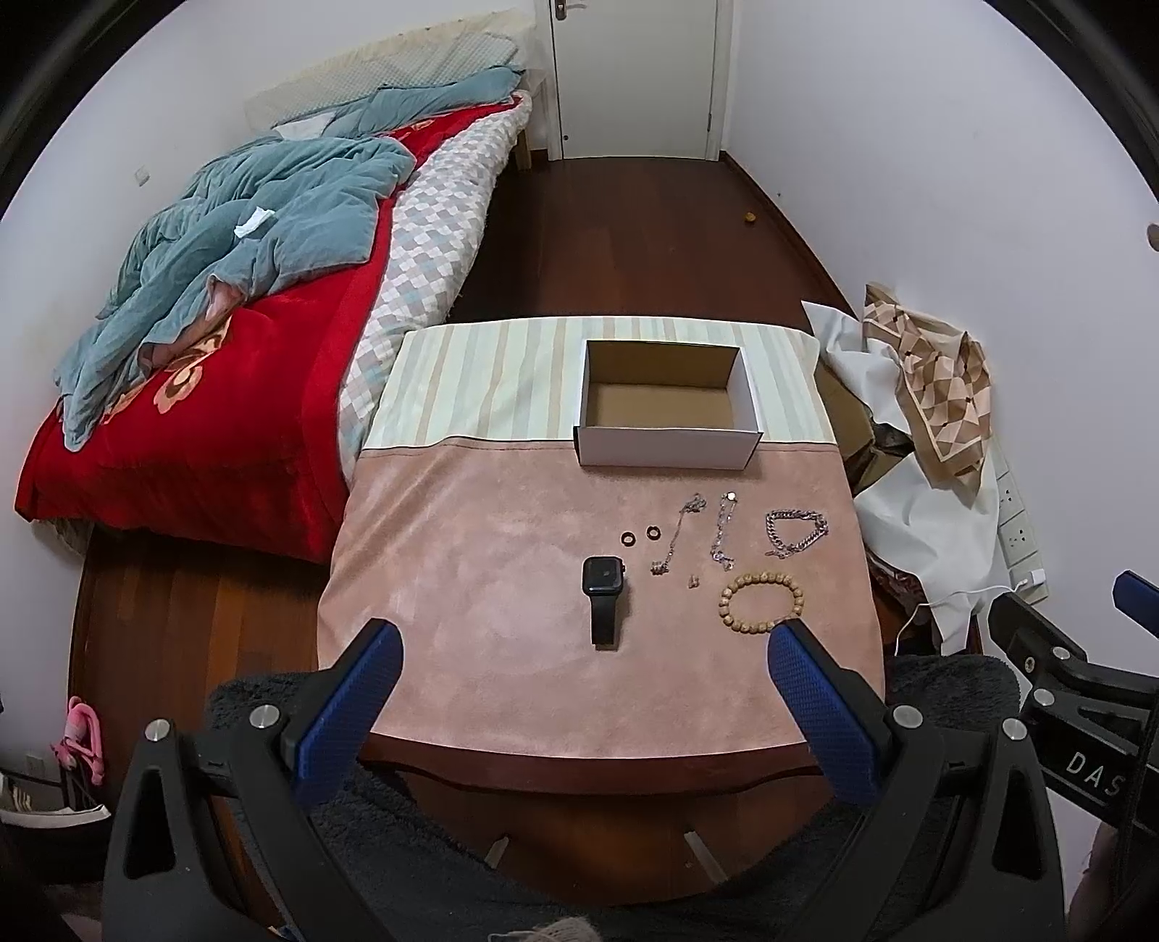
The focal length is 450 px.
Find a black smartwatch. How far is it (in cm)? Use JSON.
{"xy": [603, 598], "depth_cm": 36.0}
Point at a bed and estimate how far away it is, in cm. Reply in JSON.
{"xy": [218, 363], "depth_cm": 52.8}
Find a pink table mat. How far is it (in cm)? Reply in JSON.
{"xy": [471, 580], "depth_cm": 41.5}
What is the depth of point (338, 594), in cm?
40.7
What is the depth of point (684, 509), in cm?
44.3
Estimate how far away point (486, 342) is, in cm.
57.0
